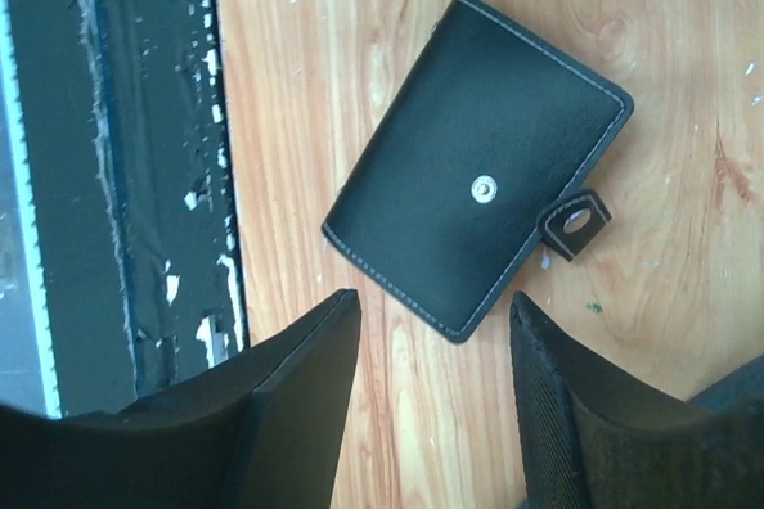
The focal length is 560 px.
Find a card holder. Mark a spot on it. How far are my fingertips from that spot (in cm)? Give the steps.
Where the fingertips would meet: pixel (429, 302), depth ≈ 14.9 cm
Card holder: pixel (503, 120), depth ≈ 18.9 cm
Ahead = object depth - fingertip depth = 18.9 - 14.9 = 4.0 cm
Right of the fingertips ≈ 2.4 cm
Down from the fingertips ≈ -5.7 cm
Straight-line distance = sqrt(ahead^2 + right^2 + down^2) = sqrt(4.0^2 + 2.4^2 + (-5.7)^2) = 7.4 cm
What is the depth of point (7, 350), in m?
0.30
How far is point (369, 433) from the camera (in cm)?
24.1
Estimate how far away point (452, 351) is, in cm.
22.6
